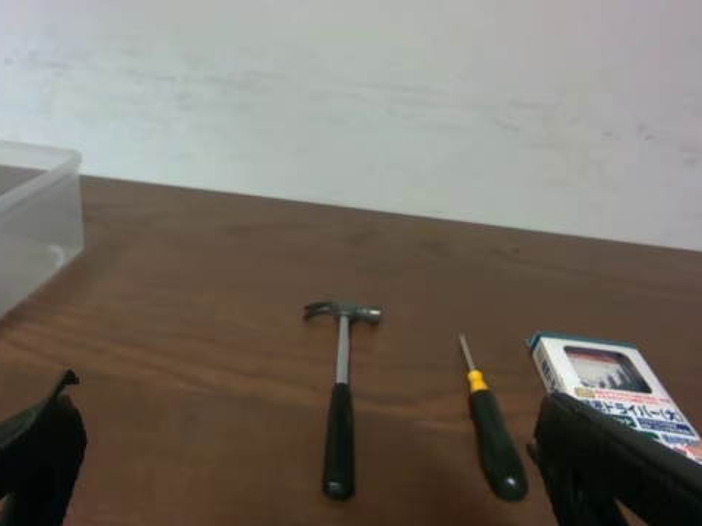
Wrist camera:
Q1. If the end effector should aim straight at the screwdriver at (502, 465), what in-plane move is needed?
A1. 5 inches to the right and 6 inches down

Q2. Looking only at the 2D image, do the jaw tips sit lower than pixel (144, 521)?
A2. no

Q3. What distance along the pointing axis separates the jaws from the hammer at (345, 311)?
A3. 11 inches

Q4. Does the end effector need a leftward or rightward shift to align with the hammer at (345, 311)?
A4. right

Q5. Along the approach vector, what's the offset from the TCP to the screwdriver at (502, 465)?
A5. 5 inches

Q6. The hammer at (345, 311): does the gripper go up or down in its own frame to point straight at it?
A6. down

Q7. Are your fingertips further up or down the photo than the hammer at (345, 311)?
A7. down

